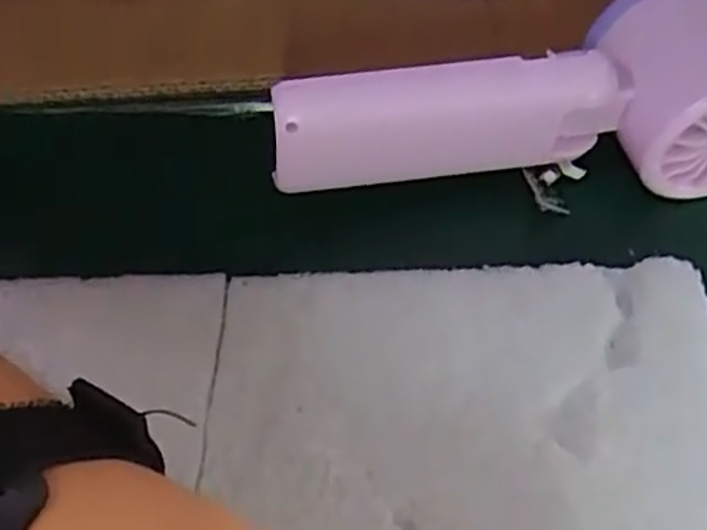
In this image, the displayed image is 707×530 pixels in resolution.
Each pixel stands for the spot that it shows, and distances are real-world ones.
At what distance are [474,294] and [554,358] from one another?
30mm

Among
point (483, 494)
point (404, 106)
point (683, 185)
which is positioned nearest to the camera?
point (483, 494)

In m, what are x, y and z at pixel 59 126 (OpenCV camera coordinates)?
(-0.115, -0.054, 0.308)

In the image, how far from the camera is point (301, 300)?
25.0cm

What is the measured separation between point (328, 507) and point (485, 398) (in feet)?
0.17

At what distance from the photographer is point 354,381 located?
0.764 ft

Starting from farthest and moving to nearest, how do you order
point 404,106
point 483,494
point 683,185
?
point 683,185, point 404,106, point 483,494

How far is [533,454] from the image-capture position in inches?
8.72

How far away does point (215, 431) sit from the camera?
0.22 metres

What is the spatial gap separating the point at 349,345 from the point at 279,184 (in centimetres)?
5.8

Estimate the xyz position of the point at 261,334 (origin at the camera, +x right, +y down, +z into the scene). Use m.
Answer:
(-0.028, 0.021, 0.243)

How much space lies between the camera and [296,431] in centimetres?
22.4

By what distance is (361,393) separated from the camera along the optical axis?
23.1 centimetres

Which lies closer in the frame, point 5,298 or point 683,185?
point 5,298

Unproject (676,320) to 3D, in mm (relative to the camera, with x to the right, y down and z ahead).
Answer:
(91, 16, 244)

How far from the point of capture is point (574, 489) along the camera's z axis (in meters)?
0.22

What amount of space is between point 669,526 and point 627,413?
0.03m

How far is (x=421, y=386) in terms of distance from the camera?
23.3cm

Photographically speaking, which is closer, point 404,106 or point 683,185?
point 404,106

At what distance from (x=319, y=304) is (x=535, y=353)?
2.51 inches

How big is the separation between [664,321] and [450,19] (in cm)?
16.0

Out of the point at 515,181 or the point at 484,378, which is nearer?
the point at 484,378

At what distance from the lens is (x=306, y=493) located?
215 mm
